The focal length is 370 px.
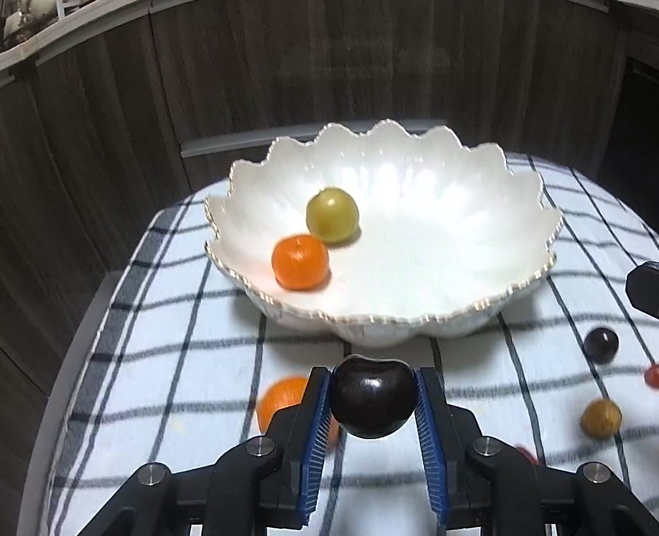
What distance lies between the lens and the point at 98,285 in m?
0.95

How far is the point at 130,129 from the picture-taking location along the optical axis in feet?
2.32

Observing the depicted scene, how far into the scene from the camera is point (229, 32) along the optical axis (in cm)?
58.4

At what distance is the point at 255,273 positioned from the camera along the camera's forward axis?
0.909 ft

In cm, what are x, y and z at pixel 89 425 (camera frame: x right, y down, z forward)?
(-18.0, 11.0, 21.0)

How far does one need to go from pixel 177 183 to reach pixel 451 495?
877 mm

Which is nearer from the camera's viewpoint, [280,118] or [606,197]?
[606,197]

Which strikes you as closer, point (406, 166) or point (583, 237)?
point (583, 237)

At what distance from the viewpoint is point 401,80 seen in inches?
25.56

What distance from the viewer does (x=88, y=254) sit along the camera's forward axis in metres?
0.91

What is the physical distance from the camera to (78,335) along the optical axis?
838mm

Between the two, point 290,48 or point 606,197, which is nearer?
point 606,197

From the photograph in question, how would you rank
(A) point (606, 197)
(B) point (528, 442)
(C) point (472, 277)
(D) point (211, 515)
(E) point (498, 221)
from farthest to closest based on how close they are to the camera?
(A) point (606, 197)
(E) point (498, 221)
(C) point (472, 277)
(B) point (528, 442)
(D) point (211, 515)

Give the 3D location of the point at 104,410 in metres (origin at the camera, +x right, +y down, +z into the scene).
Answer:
(-0.171, 0.101, 0.221)

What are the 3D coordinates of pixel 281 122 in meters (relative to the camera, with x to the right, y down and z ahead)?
(-0.105, -0.301, 0.718)

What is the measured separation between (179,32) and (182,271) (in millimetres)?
553

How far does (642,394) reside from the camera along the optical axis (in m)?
0.18

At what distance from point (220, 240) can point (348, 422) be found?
190 mm

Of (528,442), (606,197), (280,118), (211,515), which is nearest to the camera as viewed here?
(211,515)

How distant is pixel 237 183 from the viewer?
32.1 cm

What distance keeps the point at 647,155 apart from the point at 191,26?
94.3cm

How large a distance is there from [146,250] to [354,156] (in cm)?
24.4

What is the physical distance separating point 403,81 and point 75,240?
917 millimetres
